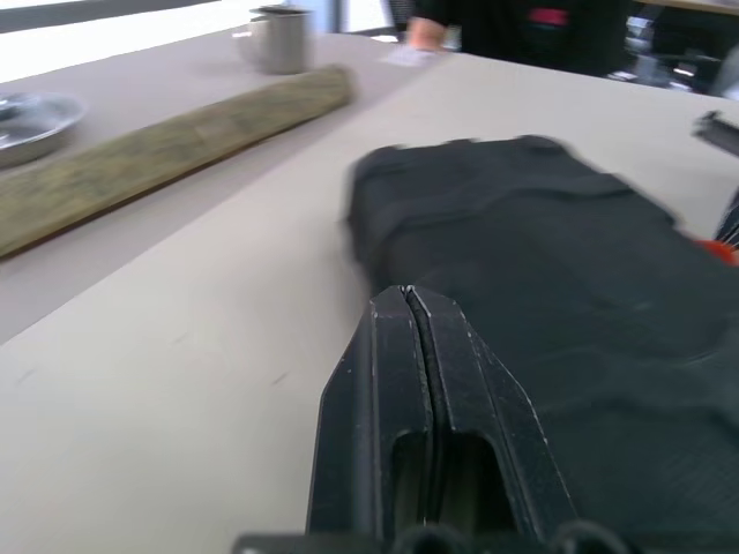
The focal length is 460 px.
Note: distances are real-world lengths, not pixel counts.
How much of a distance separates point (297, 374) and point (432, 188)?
0.107 metres

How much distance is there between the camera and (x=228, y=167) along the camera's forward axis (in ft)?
1.200

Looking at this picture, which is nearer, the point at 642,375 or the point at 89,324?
the point at 642,375

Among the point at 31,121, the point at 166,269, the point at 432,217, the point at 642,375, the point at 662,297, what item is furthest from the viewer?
the point at 31,121

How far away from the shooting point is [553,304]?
6.23 inches

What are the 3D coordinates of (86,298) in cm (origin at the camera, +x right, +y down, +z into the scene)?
(-15.1, 1.1, 24.0)

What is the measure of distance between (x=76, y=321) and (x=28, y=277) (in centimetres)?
5.4

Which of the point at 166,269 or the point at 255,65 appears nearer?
the point at 166,269

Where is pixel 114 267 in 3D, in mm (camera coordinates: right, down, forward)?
(-148, -7, 263)

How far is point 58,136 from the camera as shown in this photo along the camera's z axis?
38.8cm

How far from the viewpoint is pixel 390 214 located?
20.3 cm

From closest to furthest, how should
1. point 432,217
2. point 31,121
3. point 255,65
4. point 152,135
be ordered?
point 432,217 < point 152,135 < point 31,121 < point 255,65

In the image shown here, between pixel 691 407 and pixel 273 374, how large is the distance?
15.2 centimetres

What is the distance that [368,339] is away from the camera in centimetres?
7.2

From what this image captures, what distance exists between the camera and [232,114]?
0.365 m

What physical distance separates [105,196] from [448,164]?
0.210m

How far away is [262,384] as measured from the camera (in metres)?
0.197

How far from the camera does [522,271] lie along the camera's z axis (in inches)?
6.78

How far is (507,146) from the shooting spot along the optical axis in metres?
0.265

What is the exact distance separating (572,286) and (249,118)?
30.1 centimetres

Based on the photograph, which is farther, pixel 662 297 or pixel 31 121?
pixel 31 121

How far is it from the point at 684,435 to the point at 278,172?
319mm

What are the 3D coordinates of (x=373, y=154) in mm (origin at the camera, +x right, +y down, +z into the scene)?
(2, -68, 248)
